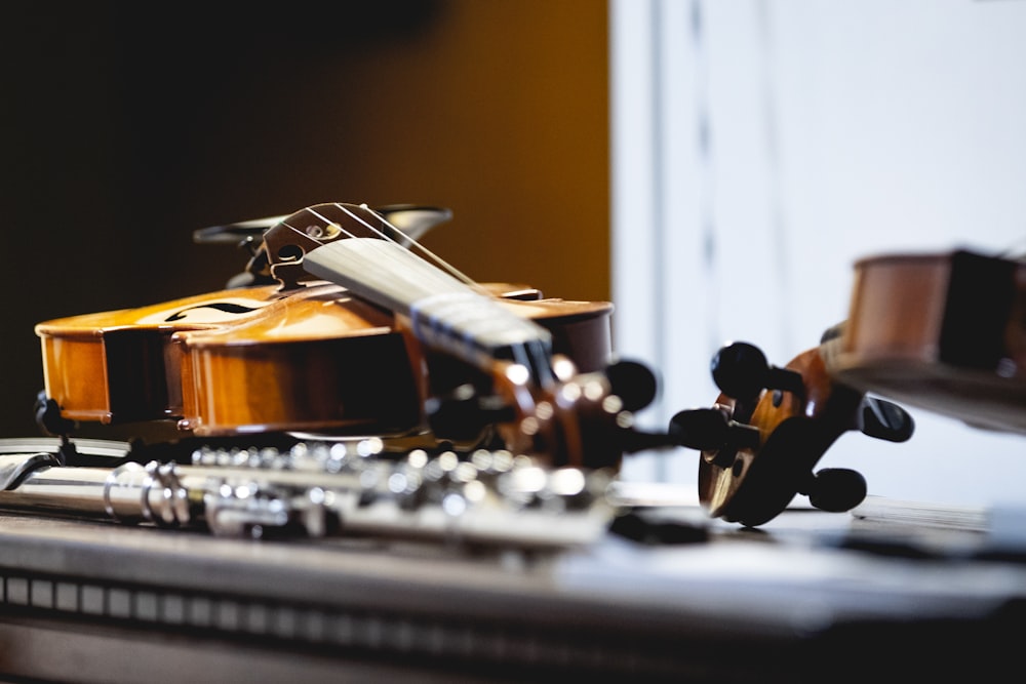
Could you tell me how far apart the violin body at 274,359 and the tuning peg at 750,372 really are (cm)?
17.2 cm
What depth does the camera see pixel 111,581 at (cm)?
49.0 cm
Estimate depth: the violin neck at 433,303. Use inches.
20.9 in
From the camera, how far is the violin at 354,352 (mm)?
558 mm
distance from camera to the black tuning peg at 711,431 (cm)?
54.5 cm
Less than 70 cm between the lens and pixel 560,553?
yes
